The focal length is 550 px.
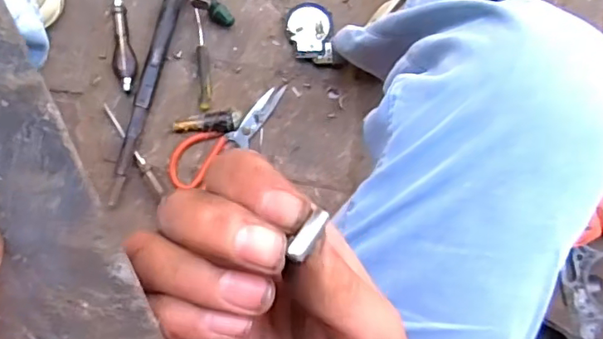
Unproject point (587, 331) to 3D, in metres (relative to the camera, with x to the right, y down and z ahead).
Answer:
(0.389, 0.219, 0.805)

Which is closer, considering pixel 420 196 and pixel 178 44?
pixel 420 196

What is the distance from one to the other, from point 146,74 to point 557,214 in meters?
0.545

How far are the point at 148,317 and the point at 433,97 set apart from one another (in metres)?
0.248

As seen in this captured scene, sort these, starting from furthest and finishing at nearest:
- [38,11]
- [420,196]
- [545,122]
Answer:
1. [38,11]
2. [420,196]
3. [545,122]

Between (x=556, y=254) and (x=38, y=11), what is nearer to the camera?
(x=556, y=254)

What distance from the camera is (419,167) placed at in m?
0.346

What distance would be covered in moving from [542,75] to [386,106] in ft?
0.355

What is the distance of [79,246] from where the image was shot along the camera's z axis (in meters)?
0.140

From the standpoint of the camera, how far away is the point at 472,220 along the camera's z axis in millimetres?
327

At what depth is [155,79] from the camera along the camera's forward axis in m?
0.712

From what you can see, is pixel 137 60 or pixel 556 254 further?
pixel 137 60

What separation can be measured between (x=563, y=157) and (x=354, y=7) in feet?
1.678

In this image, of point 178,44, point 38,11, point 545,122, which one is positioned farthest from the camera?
point 178,44

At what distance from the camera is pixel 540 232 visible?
1.049 ft

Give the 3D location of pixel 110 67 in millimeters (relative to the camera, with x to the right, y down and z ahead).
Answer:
(-263, -140, 734)

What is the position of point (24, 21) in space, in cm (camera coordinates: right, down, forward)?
(-31.3, -16.8, 59.2)

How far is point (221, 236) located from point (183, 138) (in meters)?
0.611

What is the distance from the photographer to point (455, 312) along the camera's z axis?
343 mm

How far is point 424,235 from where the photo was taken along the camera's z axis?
342 millimetres

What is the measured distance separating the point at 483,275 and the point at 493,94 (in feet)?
0.344

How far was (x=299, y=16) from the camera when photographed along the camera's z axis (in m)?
0.755

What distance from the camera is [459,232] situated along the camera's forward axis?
33.2cm
